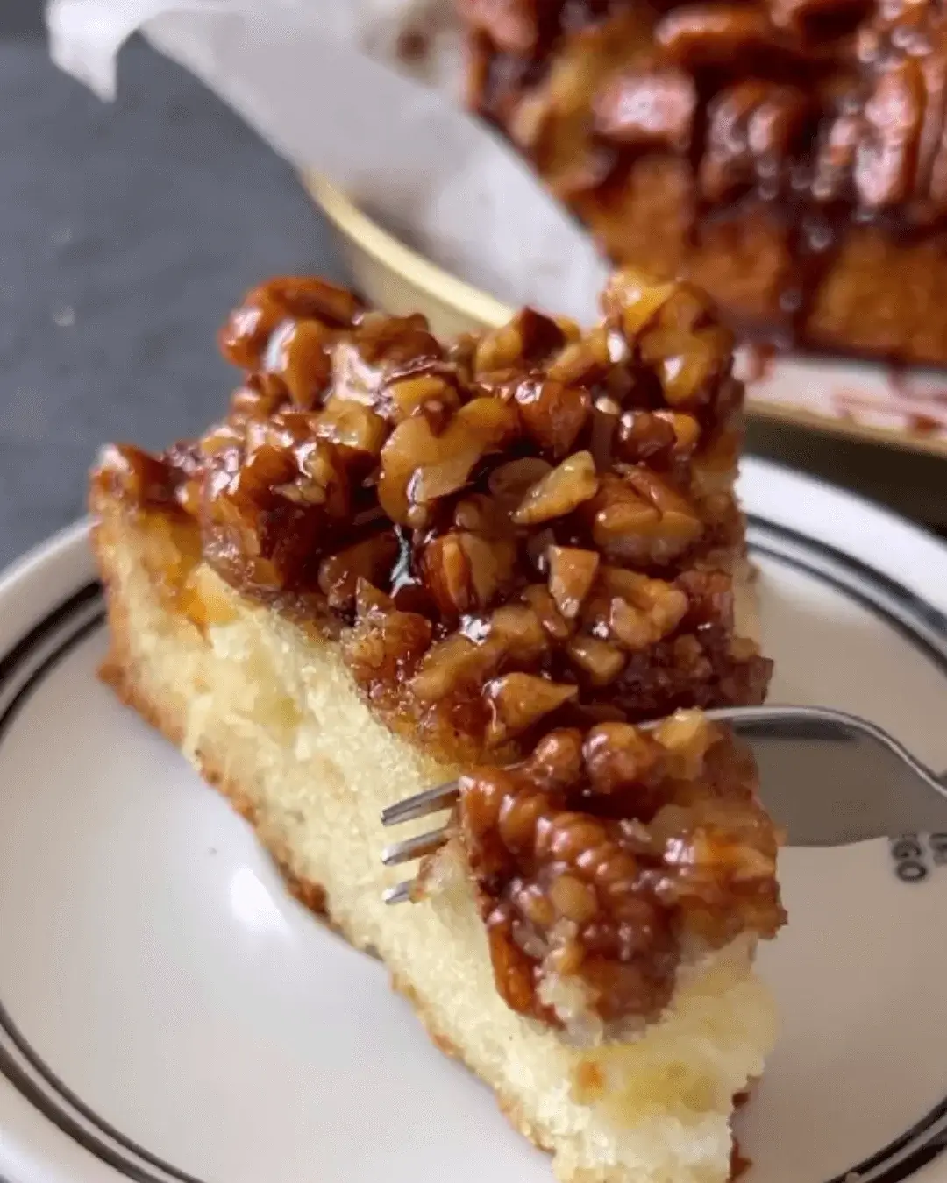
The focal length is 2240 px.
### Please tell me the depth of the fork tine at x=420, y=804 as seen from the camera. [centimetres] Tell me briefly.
About 29.7 centimetres from the camera.

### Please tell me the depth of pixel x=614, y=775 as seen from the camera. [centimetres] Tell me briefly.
About 28.5 centimetres from the camera.

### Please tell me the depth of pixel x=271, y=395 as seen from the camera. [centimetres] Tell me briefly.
About 34.4 centimetres from the camera.

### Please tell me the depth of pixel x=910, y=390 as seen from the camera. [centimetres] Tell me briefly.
About 44.0 centimetres from the camera.

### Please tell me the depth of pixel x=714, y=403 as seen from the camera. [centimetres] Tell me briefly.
About 33.8 centimetres from the camera.

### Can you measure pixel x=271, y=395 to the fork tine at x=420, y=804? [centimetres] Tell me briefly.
They're about 7.9 centimetres apart.

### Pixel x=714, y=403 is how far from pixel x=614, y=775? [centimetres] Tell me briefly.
I'd say 7.7 centimetres.

